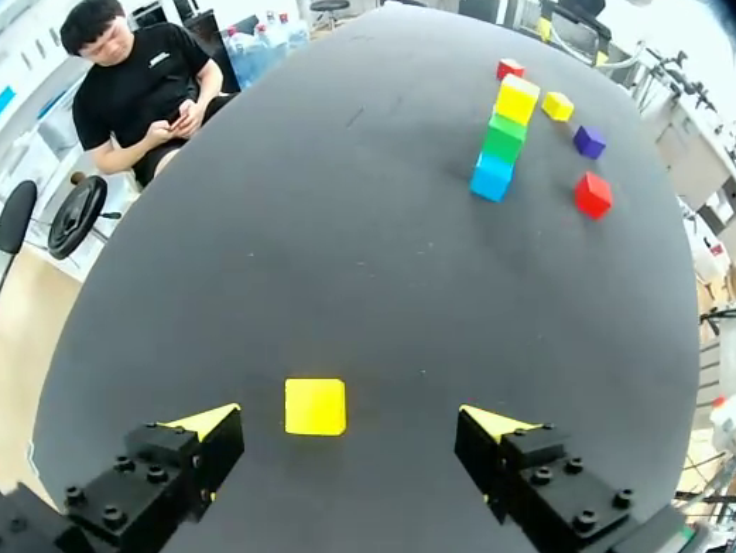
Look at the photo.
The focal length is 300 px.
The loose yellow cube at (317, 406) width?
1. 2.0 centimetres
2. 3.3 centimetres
2.
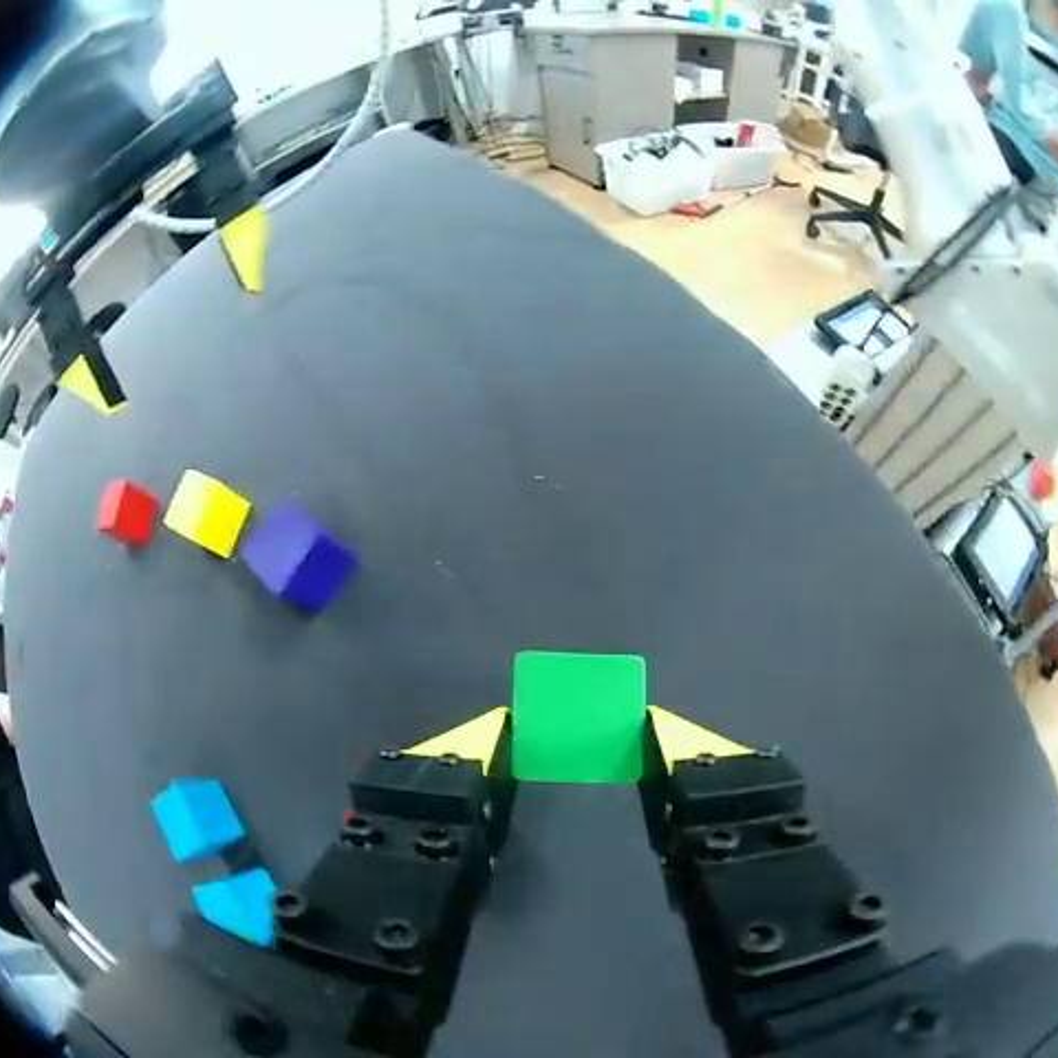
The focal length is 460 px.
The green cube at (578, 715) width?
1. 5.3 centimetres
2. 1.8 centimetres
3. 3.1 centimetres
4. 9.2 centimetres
3.
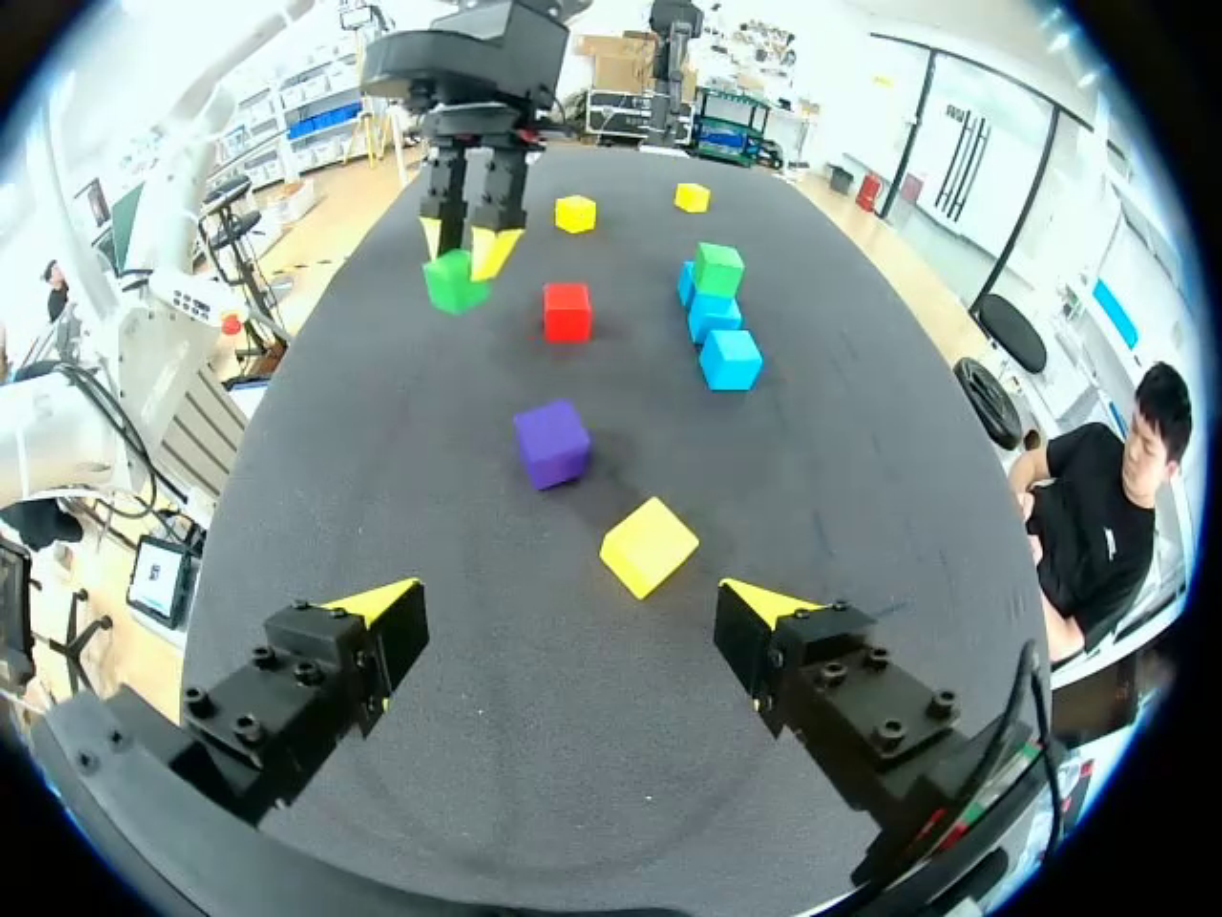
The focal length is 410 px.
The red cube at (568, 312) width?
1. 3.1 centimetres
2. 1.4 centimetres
1.
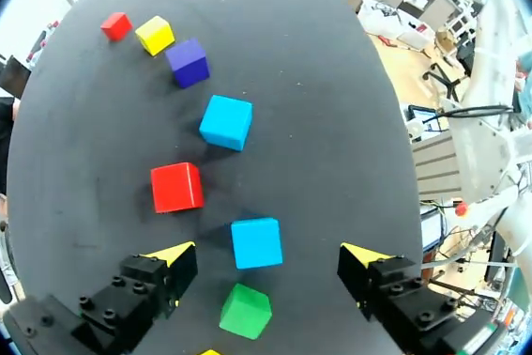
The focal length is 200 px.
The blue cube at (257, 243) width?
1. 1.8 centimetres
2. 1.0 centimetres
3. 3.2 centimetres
3.
